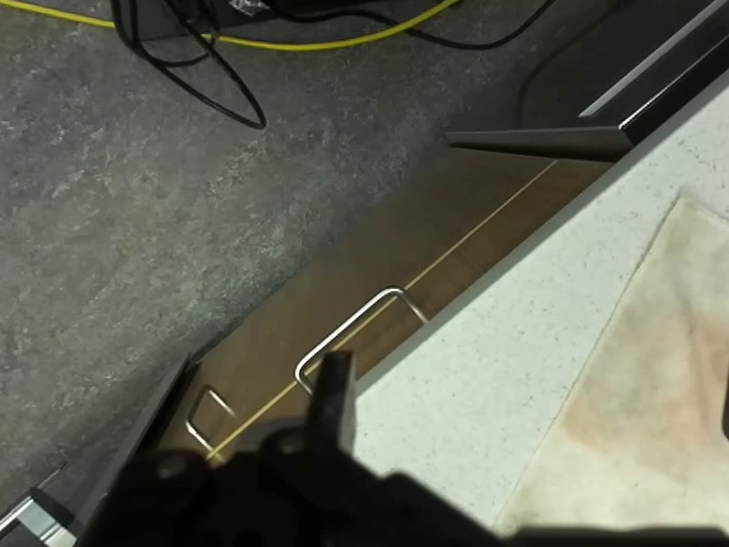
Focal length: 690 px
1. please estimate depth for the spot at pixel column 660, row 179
397mm.
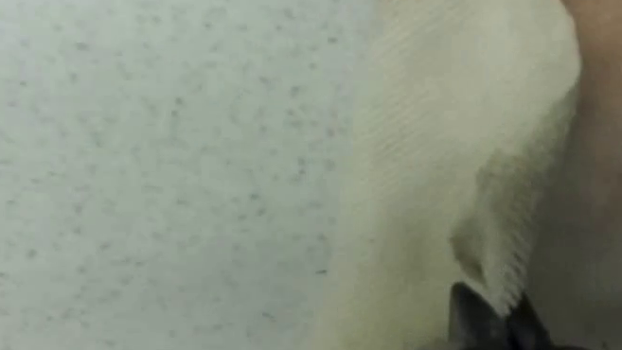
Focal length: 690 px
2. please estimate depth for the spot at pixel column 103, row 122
204mm.
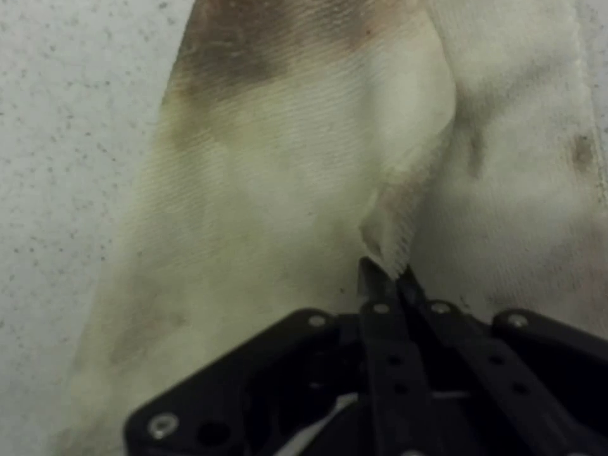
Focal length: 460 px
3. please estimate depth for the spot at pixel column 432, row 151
159mm.
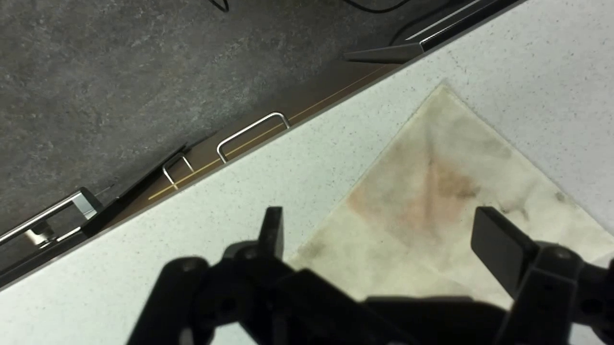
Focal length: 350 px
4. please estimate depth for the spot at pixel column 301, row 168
385mm.
